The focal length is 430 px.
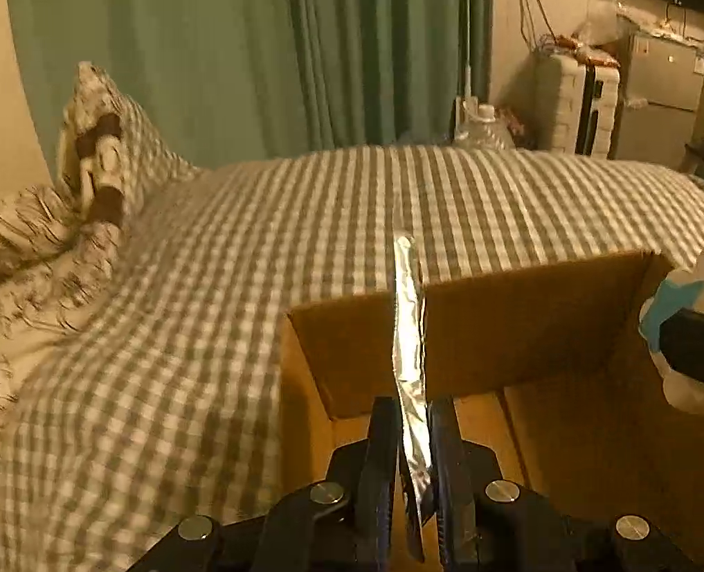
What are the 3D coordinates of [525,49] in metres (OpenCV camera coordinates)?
(0.787, -1.146, 1.687)

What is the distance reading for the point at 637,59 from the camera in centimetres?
126.0

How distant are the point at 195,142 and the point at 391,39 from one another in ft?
4.041

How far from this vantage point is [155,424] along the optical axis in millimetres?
254

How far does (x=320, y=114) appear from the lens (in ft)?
6.799

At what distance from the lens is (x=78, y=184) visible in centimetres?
39.3

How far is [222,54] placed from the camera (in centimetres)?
116.4

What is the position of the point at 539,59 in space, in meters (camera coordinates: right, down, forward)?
(0.807, -1.040, 1.590)

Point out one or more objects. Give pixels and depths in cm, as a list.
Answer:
- bed (102, 369): 27.3 cm

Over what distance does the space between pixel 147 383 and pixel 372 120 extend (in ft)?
6.752

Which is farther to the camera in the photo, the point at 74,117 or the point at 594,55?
the point at 594,55

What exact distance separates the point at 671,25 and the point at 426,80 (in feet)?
4.370

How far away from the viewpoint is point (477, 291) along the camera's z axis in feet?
0.691

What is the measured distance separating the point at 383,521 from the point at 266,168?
0.553 metres

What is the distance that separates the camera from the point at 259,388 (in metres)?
0.293

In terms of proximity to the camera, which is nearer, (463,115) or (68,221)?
(68,221)

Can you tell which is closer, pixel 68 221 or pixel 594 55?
pixel 68 221

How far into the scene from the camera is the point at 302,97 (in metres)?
2.023
